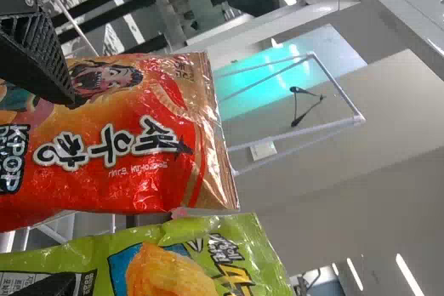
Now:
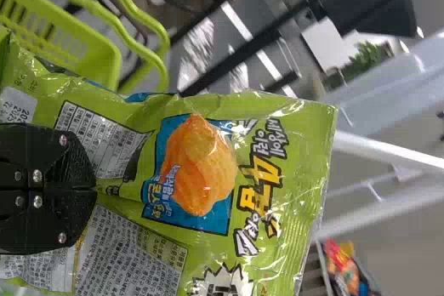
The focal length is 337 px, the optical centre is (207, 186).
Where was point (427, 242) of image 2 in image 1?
[273, 219]
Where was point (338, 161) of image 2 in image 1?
hidden
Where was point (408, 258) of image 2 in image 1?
hidden
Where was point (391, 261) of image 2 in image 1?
hidden
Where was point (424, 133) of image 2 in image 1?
[279, 117]
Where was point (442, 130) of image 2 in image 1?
[293, 115]
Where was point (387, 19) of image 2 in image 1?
out of view
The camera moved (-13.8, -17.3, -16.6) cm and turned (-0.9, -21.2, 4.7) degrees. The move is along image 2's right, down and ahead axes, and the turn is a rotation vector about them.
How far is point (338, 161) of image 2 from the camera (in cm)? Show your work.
Match in image 1: hidden, so can't triangulate
Estimated depth ≈ 195.9 cm
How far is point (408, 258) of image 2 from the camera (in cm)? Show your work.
Match in image 1: hidden, so can't triangulate
Estimated depth ≈ 157.5 cm
